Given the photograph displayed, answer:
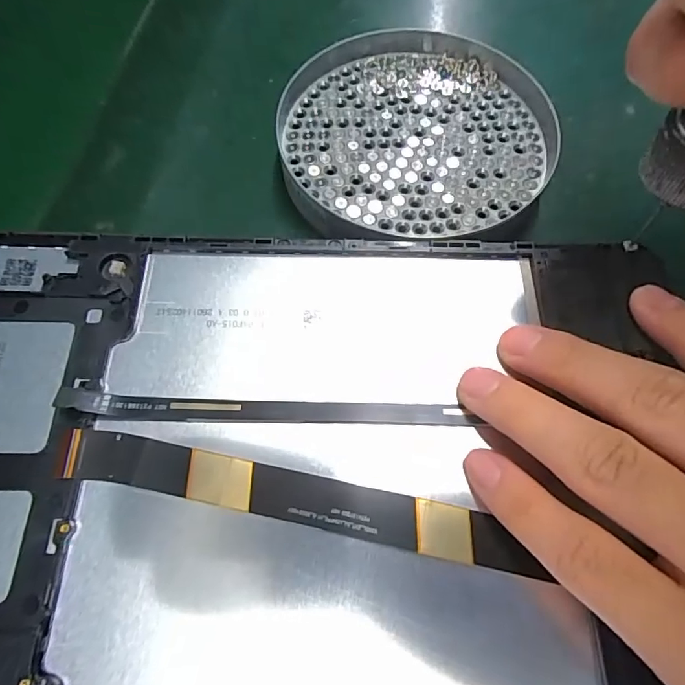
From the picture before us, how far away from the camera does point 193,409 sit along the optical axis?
0.473 ft

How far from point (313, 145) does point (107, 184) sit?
0.09 m

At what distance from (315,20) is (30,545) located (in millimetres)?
266

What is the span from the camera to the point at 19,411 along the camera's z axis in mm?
144

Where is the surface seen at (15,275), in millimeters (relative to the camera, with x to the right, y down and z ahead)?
(-108, -22, 162)

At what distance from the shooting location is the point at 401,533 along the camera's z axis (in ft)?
0.44

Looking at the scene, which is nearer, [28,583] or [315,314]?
[28,583]

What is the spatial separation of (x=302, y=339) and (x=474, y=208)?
0.302 feet

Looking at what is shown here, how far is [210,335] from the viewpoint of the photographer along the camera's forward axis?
0.512ft

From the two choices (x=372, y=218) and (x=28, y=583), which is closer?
(x=28, y=583)

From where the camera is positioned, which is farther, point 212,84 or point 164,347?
point 212,84

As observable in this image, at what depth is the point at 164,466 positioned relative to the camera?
13.9 cm

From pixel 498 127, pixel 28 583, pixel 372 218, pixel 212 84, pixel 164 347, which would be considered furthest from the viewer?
pixel 212 84

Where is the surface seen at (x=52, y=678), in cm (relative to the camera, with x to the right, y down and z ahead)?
(-6.9, 8.0, 11.8)

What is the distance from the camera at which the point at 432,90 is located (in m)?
0.22

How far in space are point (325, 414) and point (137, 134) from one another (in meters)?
0.16

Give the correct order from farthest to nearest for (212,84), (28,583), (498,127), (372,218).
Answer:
(212,84), (498,127), (372,218), (28,583)

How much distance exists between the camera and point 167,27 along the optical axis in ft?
0.80

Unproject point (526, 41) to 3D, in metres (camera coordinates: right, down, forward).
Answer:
(0.097, -0.159, 0.260)

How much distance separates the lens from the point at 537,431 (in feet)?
0.42

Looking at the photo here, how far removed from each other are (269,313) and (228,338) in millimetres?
16

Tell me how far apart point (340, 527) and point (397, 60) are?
0.21 m

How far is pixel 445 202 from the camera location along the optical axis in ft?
0.65
